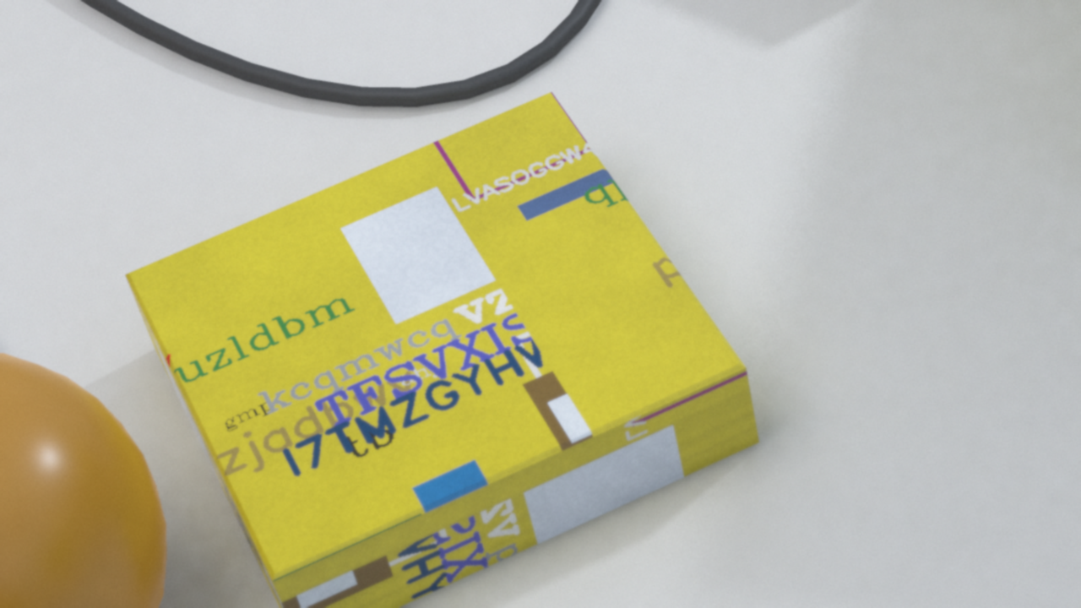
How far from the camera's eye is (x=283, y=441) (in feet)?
1.604

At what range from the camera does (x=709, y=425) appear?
48.9cm

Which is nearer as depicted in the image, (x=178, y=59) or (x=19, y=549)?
(x=19, y=549)

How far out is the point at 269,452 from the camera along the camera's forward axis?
488 mm

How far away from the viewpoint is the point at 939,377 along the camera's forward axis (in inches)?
19.76

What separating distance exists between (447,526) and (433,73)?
136 millimetres

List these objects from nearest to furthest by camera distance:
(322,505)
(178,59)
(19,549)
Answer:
(19,549), (322,505), (178,59)

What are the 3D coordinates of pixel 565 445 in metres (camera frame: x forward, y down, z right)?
(0.477, 0.024, 0.004)

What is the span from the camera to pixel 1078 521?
475 mm

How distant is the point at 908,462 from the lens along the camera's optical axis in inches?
19.28

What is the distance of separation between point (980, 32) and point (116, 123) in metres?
0.181

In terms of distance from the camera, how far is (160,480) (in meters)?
0.517

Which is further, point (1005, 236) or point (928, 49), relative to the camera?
point (928, 49)

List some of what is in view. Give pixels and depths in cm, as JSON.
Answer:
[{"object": "box", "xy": [441, 363], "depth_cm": 49.5}]

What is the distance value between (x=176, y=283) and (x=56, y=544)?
89 mm

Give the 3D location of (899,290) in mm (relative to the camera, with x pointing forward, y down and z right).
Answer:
(518, -2, 67)

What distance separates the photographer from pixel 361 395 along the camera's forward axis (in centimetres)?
49.3

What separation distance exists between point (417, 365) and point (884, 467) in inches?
3.32
